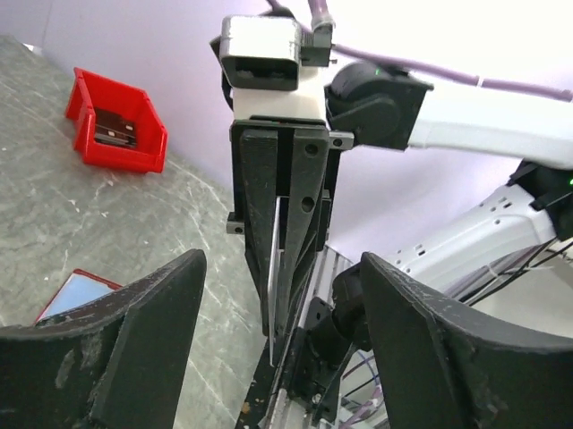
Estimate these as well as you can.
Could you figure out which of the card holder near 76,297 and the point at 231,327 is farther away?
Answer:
The point at 231,327.
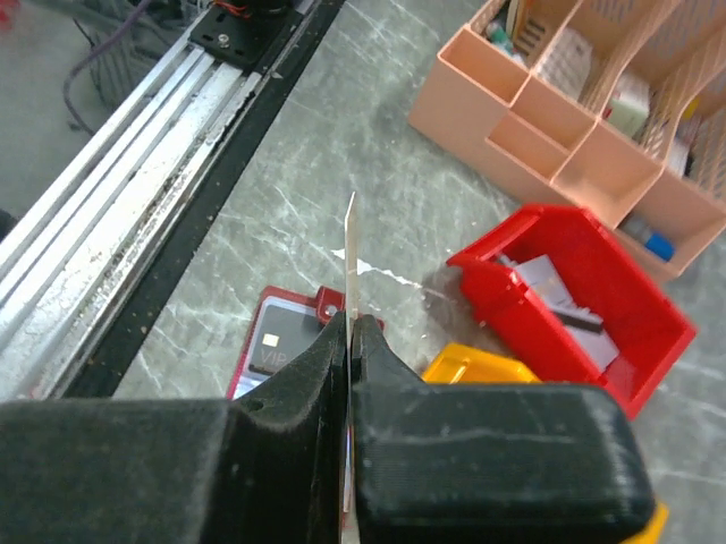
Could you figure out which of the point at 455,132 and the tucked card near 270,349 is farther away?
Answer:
The point at 455,132.
